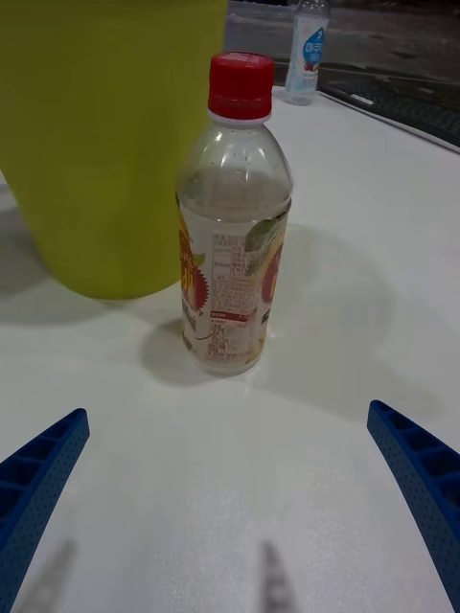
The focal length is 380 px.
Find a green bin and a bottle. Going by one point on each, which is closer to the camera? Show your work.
Green bin: pixel (106, 145), depth: about 24.5 cm
Bottle: pixel (233, 221), depth: about 20.2 cm
Comparison: 20.2 < 24.5
Closer: bottle
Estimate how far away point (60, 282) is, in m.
0.37
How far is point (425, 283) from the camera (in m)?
0.38
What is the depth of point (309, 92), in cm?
75.3
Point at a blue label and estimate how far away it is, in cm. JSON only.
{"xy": [309, 53], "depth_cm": 70.4}
